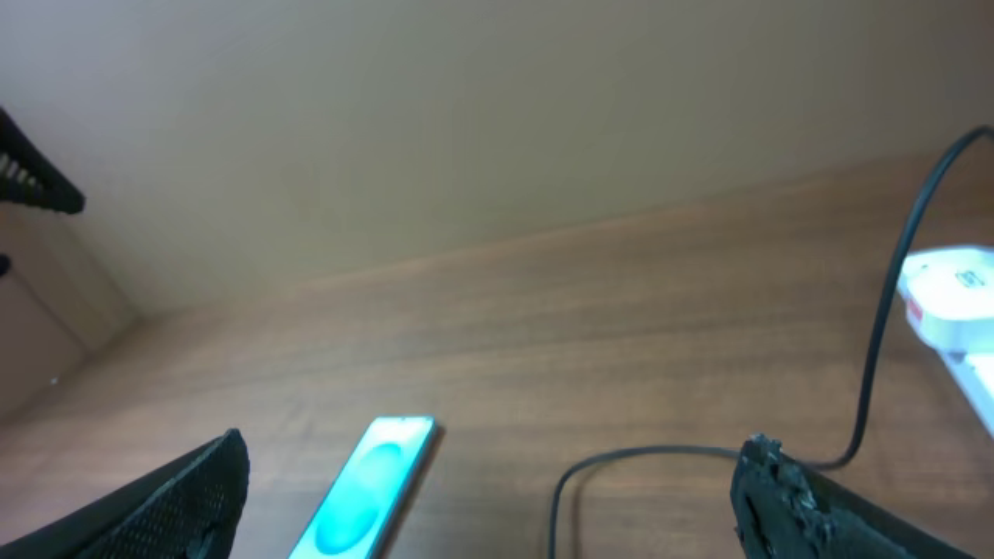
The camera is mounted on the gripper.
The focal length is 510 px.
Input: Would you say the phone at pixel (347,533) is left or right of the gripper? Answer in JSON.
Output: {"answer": "left"}
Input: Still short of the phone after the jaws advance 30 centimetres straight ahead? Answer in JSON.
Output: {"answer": false}
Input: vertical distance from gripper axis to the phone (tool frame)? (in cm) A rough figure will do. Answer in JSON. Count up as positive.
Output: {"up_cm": -23}
